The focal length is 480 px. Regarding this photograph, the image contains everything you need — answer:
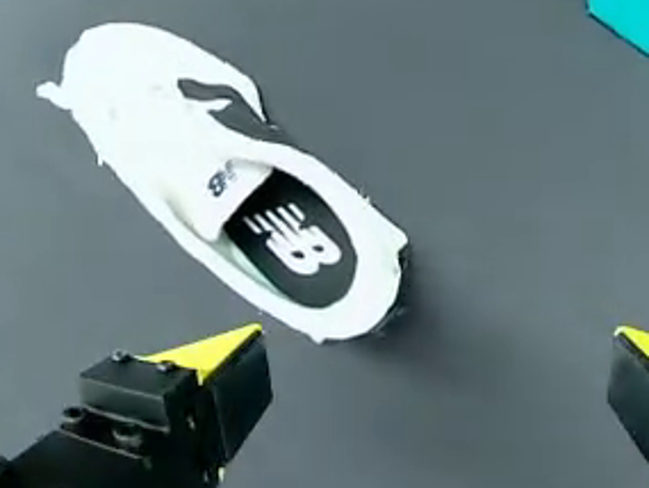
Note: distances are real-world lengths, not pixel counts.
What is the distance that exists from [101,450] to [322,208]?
0.229 metres

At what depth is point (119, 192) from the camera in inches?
13.67

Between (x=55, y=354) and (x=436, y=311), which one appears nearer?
(x=436, y=311)

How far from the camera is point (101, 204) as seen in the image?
1.143ft

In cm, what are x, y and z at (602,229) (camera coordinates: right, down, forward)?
(20.0, -0.6, 30.5)

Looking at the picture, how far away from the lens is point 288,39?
0.334 meters

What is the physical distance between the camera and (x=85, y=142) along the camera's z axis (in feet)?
1.154

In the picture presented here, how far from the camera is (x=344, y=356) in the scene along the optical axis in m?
0.326

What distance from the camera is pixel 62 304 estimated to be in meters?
0.353

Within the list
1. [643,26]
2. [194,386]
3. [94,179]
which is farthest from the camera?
[94,179]

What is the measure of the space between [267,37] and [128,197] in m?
0.160

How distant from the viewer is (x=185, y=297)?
0.339m

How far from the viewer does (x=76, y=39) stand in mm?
356

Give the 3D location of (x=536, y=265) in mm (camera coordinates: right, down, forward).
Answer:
(146, 18, 311)

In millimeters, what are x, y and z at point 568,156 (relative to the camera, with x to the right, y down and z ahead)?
(175, -61, 309)

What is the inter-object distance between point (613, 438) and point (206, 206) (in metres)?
0.339

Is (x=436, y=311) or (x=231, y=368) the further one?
(x=436, y=311)

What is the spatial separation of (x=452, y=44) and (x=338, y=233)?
0.543ft

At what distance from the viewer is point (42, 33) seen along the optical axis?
1.189ft

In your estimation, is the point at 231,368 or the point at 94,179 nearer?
the point at 231,368

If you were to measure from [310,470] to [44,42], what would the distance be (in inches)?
16.51

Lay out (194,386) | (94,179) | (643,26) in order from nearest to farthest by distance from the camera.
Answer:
(194,386)
(643,26)
(94,179)

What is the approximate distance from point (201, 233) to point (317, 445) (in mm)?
168
